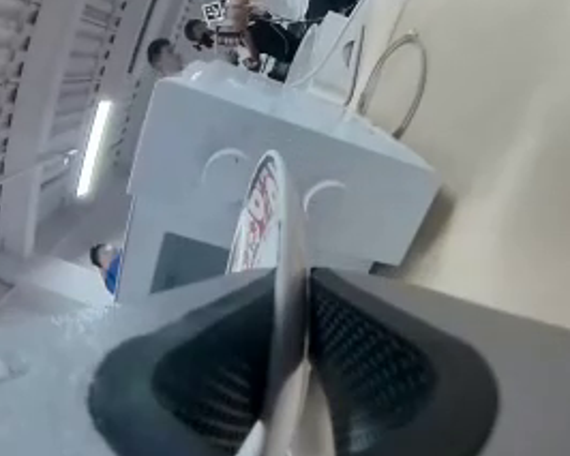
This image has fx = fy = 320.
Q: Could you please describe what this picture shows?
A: A gripper with dark, textured fingers holds a thin, pale object with red markings on its face, in front of a large white box-like object, with several people and a bright light in the background.
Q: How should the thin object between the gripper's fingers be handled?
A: It should be held with a firm but gentle grip and lowered slowly, so that it neither slips nor chips.
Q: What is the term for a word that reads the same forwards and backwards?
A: Such a word is called a palindrome.
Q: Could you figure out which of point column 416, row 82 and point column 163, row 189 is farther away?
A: Point column 416, row 82.
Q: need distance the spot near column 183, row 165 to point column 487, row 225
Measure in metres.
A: 0.22 metres.
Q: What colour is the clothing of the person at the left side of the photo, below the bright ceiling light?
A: The clothing is blue.
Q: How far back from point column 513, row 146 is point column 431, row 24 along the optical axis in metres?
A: 0.12 metres.
